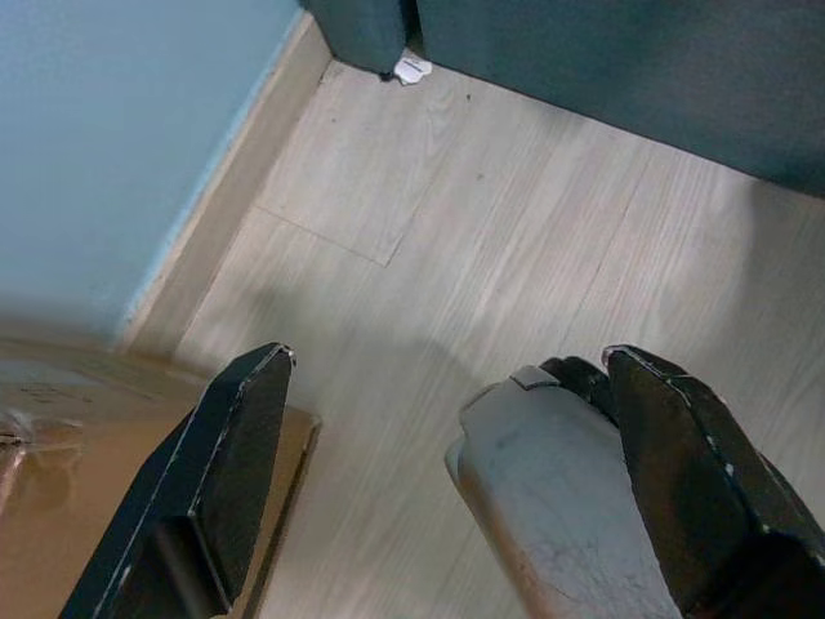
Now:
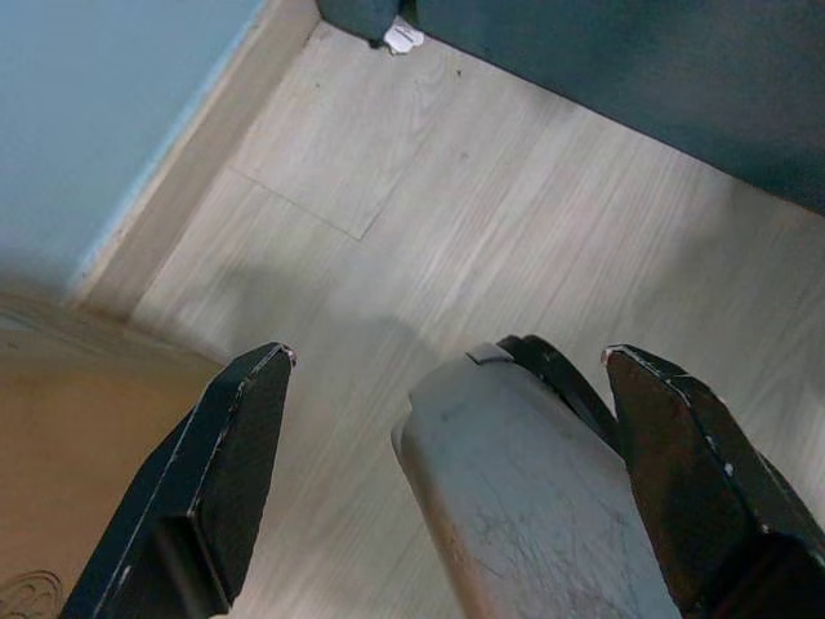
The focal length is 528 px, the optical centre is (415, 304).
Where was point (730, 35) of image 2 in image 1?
[731, 44]
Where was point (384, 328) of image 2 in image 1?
[416, 350]
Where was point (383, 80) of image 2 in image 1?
[396, 111]
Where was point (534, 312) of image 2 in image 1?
[561, 325]
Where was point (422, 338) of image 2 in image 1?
[453, 357]
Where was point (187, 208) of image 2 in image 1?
[219, 249]
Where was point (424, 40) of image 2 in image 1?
[433, 69]
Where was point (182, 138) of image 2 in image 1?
[211, 184]
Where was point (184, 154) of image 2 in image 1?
[214, 198]
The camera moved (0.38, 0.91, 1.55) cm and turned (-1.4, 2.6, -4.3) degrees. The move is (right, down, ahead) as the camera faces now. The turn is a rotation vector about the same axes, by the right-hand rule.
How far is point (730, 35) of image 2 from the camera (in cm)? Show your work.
Match in image 1: (731, 44)
Lens distortion: small
Corrected for the turn = (731, 44) rotated by (1.4, -2.6, 4.3) degrees = (721, 58)
Parallax in y = 58 - 35 = 23 px
Pixels from centre = 58 - 304 = -246 px
Depth = (focal length * move down - pixels from centre * move ahead) / parallax = (528 * 0.91 - (-246) * 1.55) / 23 = (480.48 - (-381.3)) / 23 = 861.78 / 23 = 37.5 cm
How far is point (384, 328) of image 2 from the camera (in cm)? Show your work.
Match in image 1: (416, 350)
Lens distortion: small
Corrected for the turn = (416, 350) rotated by (1.4, -2.6, 4.3) degrees = (389, 336)
Parallax in y = 336 - 328 = 8 px, too small to triangulate
Depth by eye ≈ 51.8 cm
